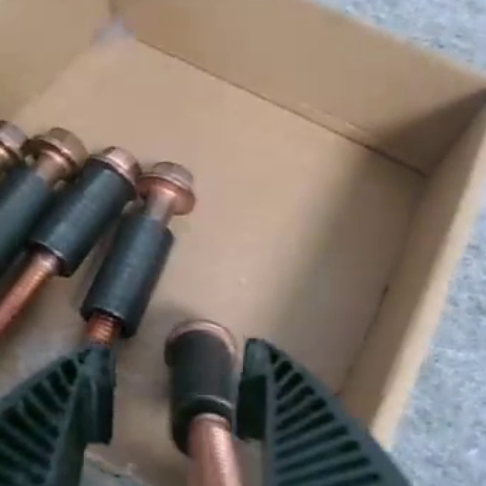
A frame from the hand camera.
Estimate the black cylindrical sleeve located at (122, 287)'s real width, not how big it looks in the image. 1.7 cm
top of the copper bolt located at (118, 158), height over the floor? 2.1 cm
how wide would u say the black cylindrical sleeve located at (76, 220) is 1.7 cm
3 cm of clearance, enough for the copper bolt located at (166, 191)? Yep
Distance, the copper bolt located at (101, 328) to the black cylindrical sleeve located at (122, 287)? 1.3 cm
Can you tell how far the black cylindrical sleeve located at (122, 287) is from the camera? 18.7 cm
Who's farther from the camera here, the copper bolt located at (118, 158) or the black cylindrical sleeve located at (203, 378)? The copper bolt
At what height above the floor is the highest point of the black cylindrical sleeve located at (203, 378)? 4.5 cm
